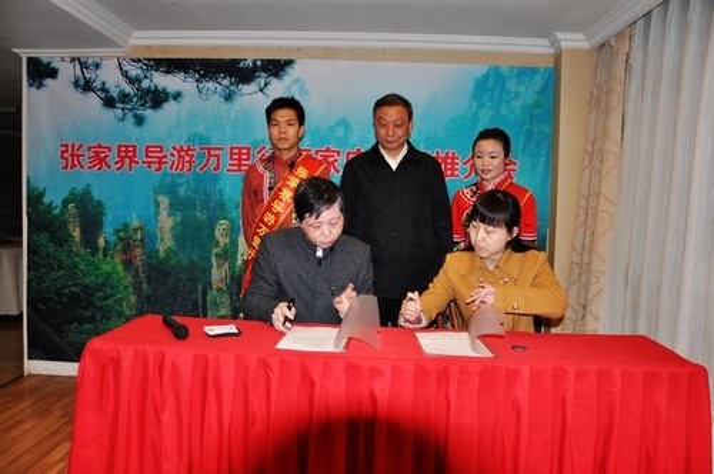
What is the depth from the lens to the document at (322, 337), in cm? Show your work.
Edge pixels: (275, 346), (380, 339)
Actual size across the line of sight ≈ 34.8 cm
Size in the image = sqrt((380 - 275)^2 + (346 - 339)^2) = 105 px
Focal length ≈ 610 px
Depth = focal length * actual size / size in the image = 610 * 34.8 / 105 = 202.2 cm
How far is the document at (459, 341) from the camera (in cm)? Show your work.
Edge pixels: (415, 333), (504, 333)
Actual size across the line of sight ≈ 29.0 cm
Size in the image = 504 - 415 = 89 px
Depth = focal length * actual size / size in the image = 610 * 29.0 / 89 = 198.8 cm
